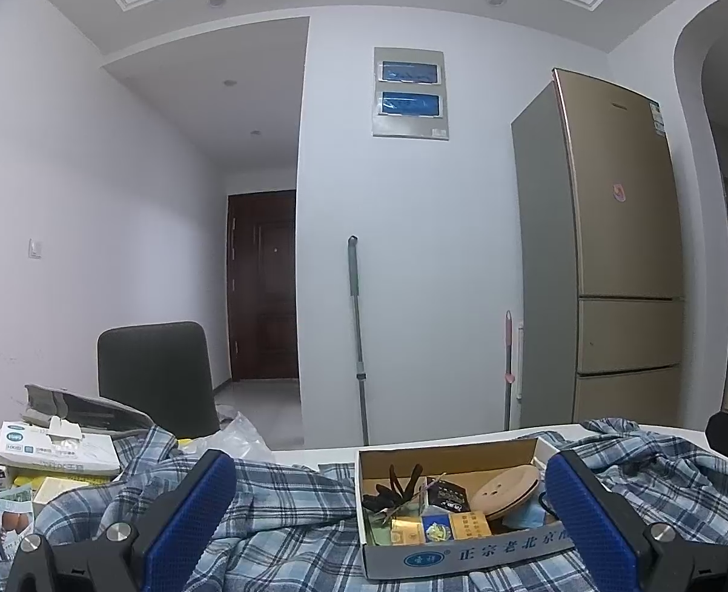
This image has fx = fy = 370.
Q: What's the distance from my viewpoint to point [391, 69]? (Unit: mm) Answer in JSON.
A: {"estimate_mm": 1488}
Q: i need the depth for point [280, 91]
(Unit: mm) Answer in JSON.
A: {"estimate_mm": 2378}
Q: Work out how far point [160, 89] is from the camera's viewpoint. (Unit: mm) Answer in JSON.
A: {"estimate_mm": 2018}
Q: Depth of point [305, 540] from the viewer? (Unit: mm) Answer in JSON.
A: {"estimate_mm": 290}
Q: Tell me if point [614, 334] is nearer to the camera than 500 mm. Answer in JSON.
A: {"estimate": false}
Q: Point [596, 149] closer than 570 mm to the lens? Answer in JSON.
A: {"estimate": false}
